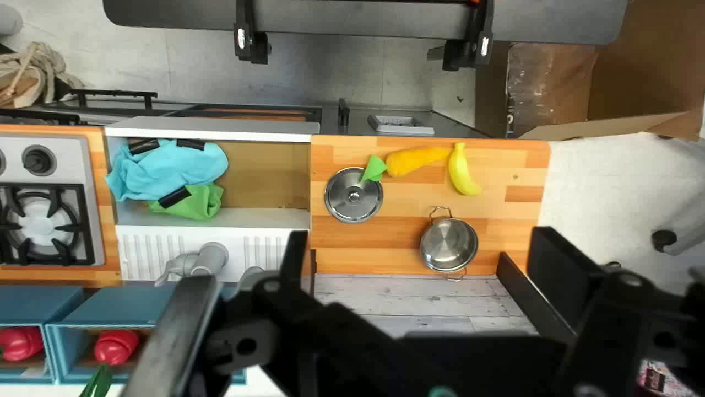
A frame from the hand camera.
Tell me how far into the scene the surface at (630,62) sits, measured from the camera. In millimeters, please. Format: JSON
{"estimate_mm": 1020}

Of the surface at (674,187) and the surface at (49,220), which is a longer way from the camera? Format: JSON
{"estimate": "surface at (674,187)"}

How far is the surface at (640,152) from where the picture was taken? In millimeters, please. Format: JSON
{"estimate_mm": 1259}

Tell me the distance between the surface at (674,187) and the surface at (122,74). In millimeters, please. Format: JSON
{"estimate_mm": 1732}

The surface at (650,145): more than 720 mm from the lens or not? Format: JSON
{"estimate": true}

Distance of the surface at (122,74) from the lens? In millimeters, please. Format: JSON
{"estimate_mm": 1169}

What's the camera's distance to the surface at (192,160)? In millimeters, please. Format: JSON
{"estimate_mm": 683}

